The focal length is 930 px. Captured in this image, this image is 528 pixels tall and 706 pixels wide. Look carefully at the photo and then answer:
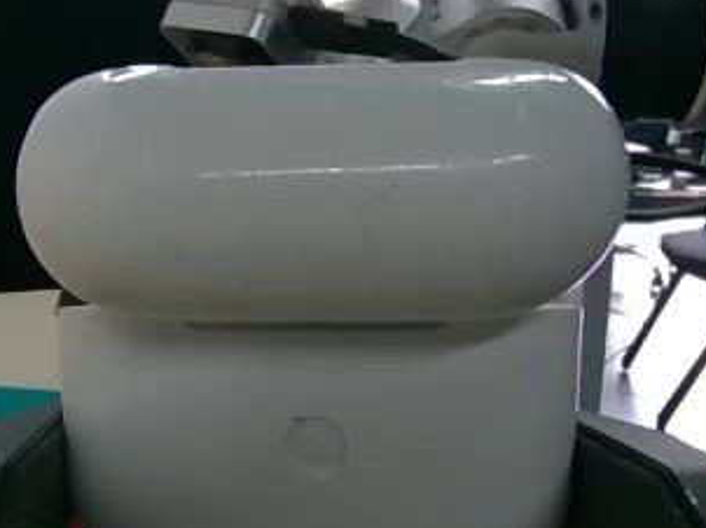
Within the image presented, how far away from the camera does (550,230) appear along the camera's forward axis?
3.21 inches

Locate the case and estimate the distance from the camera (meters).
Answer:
(321, 330), 0.086 meters

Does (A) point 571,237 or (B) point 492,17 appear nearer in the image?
(A) point 571,237

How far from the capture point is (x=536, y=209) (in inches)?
3.19

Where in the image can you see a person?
(29,94)

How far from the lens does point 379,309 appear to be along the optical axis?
0.08m

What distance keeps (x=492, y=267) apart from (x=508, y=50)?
31.0cm

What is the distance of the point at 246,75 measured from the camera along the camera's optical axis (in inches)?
3.38

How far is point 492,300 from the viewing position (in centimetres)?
8.3

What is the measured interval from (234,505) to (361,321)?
21 mm

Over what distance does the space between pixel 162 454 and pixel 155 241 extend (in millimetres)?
21

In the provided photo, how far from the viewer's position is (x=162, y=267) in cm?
8.1

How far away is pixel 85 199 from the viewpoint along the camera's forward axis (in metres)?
0.08

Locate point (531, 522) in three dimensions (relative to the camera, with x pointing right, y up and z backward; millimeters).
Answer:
(17, -24, -87)

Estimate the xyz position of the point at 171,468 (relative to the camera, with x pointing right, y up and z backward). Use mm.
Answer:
(-17, -19, -86)

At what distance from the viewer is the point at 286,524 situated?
0.281 feet

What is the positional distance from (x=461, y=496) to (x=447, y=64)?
0.04 meters

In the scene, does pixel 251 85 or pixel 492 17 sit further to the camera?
pixel 492 17
